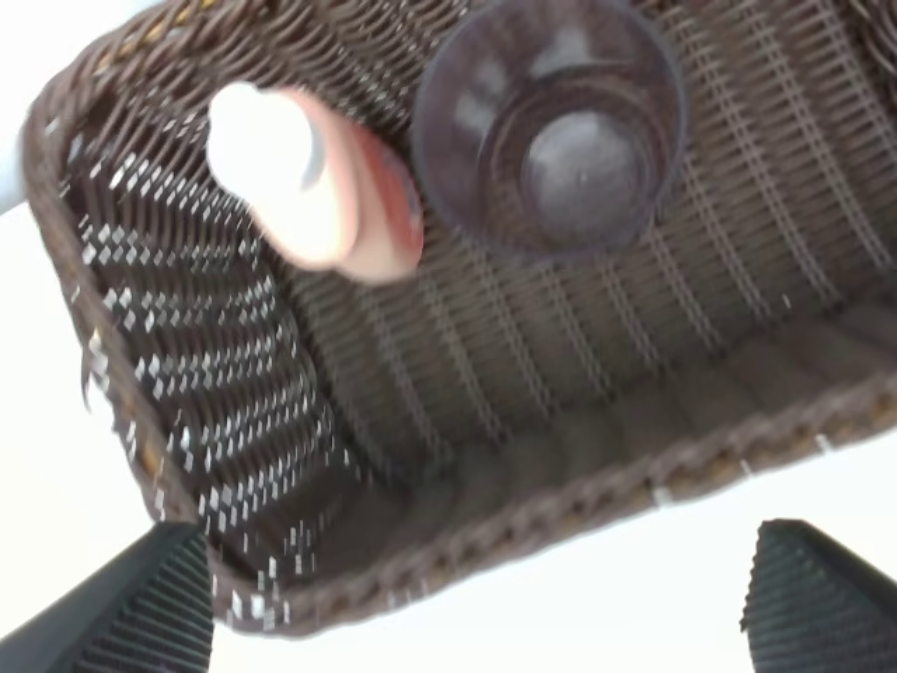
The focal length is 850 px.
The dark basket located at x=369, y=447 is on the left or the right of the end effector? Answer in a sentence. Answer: Compared with the jaws, the dark basket located at x=369, y=447 is off to the left.
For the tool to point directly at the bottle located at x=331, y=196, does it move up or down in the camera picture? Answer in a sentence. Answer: Pointing the TCP at the bottle located at x=331, y=196 means moving it in the image up.
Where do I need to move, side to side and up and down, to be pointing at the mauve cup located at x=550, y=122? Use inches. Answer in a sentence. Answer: To line the gripper up with the mauve cup located at x=550, y=122, it should move 1.3 inches to the right and 1.0 inches up.
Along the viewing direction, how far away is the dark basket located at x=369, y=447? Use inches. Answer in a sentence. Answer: The dark basket located at x=369, y=447 sits 13.2 inches from the camera.
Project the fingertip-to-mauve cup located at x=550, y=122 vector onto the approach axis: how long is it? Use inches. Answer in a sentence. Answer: In the gripper's forward direction, the gap from the tips to the mauve cup located at x=550, y=122 measures 8.8 inches.
